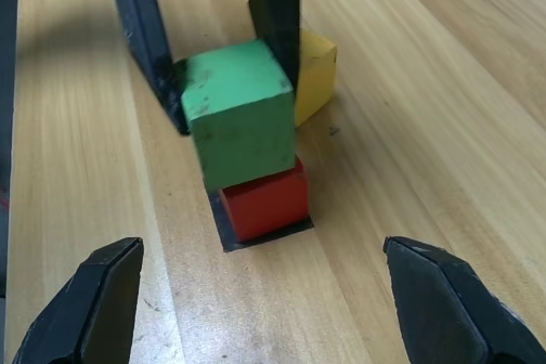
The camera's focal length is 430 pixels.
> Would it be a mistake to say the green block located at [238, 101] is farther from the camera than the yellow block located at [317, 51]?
yes
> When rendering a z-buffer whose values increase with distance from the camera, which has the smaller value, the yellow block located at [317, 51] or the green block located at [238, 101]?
the green block
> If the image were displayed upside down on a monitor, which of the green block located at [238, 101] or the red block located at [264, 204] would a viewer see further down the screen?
the green block
